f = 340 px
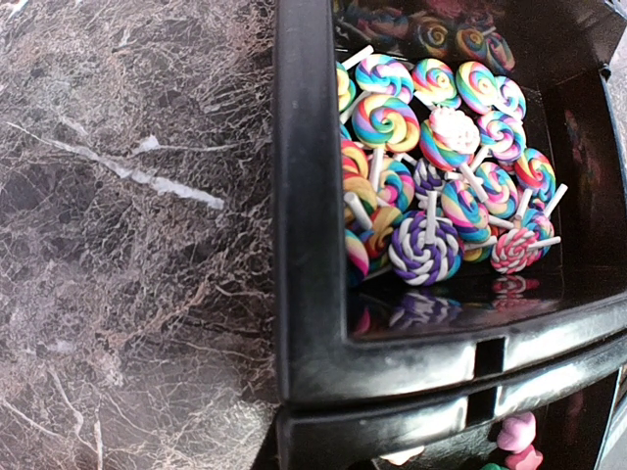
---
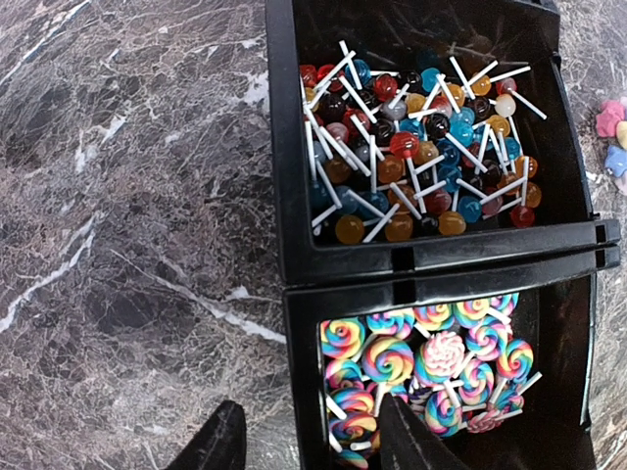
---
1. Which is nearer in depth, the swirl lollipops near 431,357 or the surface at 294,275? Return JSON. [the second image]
{"result": "surface at 294,275"}
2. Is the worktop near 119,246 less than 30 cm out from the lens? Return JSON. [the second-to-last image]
{"result": true}
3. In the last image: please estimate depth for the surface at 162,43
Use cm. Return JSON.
{"result_cm": 17.7}
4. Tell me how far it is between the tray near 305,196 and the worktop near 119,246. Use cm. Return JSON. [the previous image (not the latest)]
{"result_cm": 11.2}
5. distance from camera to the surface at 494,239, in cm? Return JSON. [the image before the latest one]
{"result_cm": 12.1}
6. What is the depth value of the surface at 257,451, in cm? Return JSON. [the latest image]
{"result_cm": 16.4}
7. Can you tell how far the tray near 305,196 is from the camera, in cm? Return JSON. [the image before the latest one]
{"result_cm": 4.6}
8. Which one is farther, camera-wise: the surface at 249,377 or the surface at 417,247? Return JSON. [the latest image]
{"result": "surface at 249,377"}
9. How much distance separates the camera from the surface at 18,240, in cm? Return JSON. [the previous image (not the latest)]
{"result_cm": 11.3}
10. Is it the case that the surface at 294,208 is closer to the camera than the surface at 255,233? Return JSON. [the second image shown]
{"result": true}
